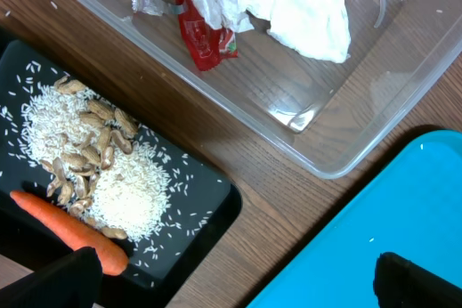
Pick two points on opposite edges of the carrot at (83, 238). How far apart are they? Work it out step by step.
Actual size ≈ 13.1 cm
Endpoints: (19, 191), (124, 269)
Size in the image = √((124 − 19)² + (269 − 191)²) = 131 px
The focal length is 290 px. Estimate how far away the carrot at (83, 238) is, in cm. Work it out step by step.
Distance = focal length × actual size / size in the image = 290 × 13.1 / 131 = 29.0 cm
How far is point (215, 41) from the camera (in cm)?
23.3
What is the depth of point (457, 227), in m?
0.33
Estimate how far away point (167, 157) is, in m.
0.29
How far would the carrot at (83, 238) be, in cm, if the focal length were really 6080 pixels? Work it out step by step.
Distance = focal length × actual size / size in the image = 6080 × 13.1 / 131 = 608.0 cm
